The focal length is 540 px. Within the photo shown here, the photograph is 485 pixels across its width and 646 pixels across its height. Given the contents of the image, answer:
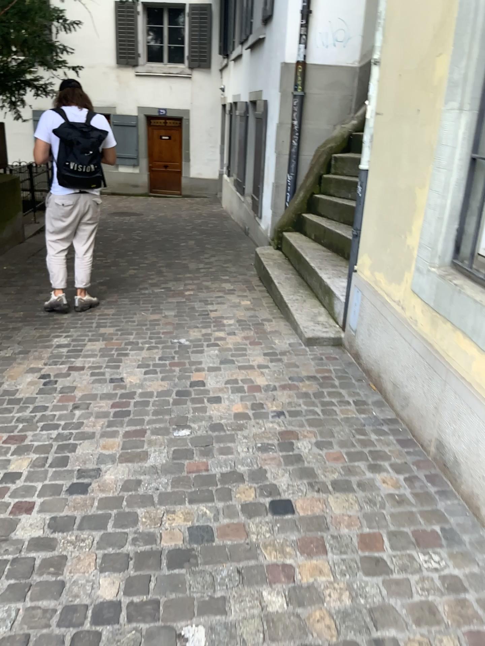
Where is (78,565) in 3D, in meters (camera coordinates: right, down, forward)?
(-0.54, 0.82, 1.77)

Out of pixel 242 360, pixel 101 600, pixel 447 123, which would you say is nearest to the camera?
pixel 101 600

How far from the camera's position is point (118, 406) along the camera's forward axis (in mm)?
2834

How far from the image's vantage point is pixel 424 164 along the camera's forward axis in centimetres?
249

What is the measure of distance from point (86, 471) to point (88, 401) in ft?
2.20

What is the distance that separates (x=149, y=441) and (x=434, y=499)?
1253 mm

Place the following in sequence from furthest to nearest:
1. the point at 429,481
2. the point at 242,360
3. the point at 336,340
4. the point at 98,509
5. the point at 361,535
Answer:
the point at 336,340 → the point at 242,360 → the point at 429,481 → the point at 98,509 → the point at 361,535

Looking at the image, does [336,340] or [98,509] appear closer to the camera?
[98,509]

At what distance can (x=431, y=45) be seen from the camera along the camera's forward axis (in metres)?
2.40

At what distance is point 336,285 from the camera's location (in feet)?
13.6

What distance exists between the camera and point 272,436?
8.32ft

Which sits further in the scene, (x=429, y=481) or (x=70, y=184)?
(x=70, y=184)

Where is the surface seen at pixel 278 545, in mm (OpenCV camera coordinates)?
(124, 781, 1838)

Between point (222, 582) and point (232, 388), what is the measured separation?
141 cm

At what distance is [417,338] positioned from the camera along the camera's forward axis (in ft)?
8.18

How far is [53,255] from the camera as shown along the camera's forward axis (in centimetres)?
448

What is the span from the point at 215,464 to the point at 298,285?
277cm

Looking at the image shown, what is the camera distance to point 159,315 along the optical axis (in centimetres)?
434

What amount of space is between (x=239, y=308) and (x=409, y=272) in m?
2.04

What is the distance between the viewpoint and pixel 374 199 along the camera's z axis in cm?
315

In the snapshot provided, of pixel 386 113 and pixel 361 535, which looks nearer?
pixel 361 535

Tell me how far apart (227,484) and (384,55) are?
2400mm

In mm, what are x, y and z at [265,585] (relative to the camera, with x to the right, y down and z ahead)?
(74, 839, 1678)
